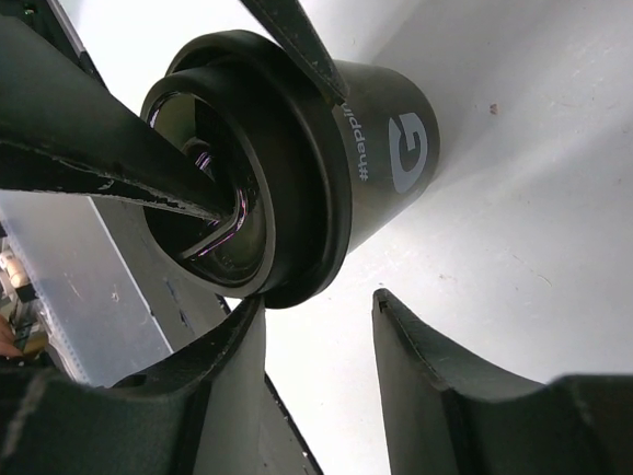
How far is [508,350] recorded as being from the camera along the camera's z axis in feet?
0.624

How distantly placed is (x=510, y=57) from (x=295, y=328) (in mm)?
204

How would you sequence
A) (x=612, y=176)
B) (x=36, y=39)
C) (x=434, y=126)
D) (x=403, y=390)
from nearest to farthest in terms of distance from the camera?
1. (x=403, y=390)
2. (x=36, y=39)
3. (x=612, y=176)
4. (x=434, y=126)

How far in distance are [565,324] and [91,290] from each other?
528 millimetres

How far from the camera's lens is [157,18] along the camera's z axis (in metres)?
0.290

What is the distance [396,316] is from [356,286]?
13.1cm

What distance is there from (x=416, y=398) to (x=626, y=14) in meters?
0.139

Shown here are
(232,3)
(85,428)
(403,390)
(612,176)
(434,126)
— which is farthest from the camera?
(232,3)

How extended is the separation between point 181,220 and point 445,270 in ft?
0.402

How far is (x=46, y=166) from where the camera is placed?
0.091 meters

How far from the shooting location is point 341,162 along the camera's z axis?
0.109 m

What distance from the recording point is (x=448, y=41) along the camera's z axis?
169mm

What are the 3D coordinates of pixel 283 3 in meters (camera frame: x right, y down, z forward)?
(-0.007, -0.046, 0.084)

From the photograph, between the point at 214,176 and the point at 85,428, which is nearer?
the point at 85,428

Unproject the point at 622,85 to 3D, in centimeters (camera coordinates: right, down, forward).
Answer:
(10.0, -4.9, 13.7)

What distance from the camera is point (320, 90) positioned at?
109 millimetres

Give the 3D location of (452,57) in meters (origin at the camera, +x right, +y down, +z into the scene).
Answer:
(0.054, -0.072, 0.170)

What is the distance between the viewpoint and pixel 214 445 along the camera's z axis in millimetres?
67

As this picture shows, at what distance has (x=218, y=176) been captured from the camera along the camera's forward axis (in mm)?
122

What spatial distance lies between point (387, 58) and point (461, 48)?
0.034 metres

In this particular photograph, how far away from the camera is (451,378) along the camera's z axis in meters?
0.072

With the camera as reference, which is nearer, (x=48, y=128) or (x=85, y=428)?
(x=85, y=428)
